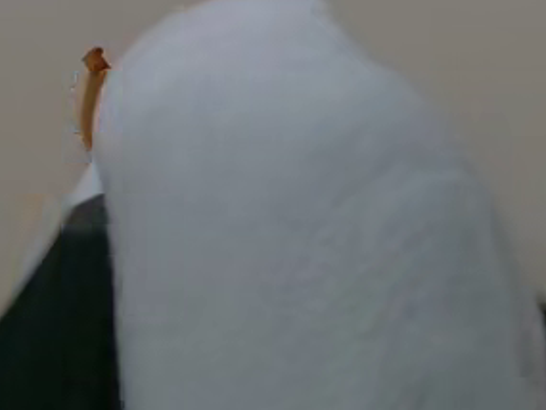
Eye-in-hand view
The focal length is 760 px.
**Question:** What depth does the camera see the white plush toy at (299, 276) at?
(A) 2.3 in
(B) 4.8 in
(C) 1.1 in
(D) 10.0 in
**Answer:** (A) 2.3 in

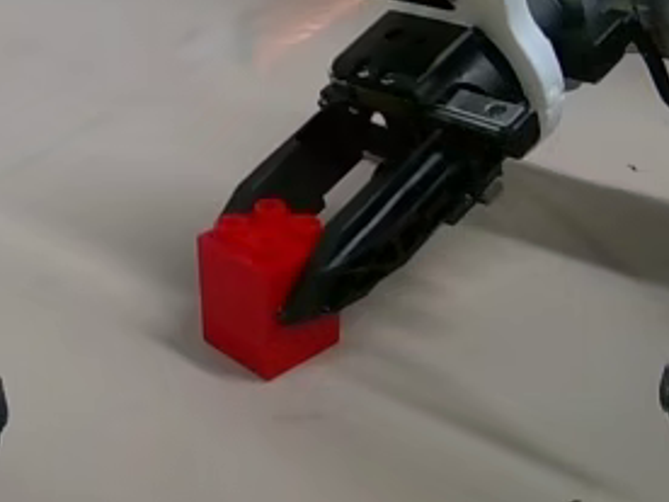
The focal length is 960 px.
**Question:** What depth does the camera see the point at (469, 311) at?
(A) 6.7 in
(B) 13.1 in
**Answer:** (B) 13.1 in

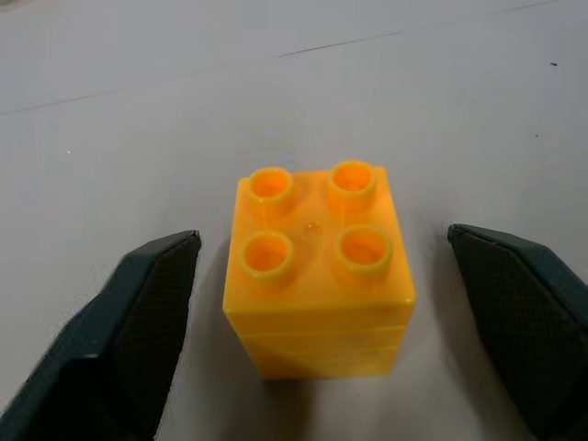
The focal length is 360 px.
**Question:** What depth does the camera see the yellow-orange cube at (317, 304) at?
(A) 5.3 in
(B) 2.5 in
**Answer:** (B) 2.5 in

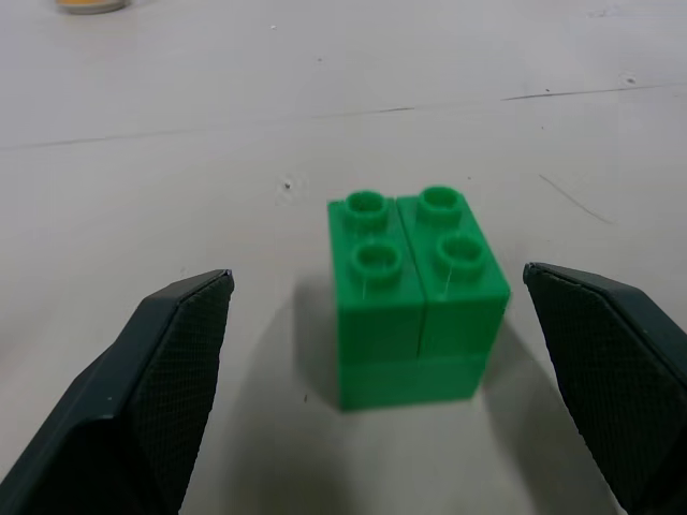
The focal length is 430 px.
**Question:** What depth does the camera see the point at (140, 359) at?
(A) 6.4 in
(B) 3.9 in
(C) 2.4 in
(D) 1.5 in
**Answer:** (C) 2.4 in

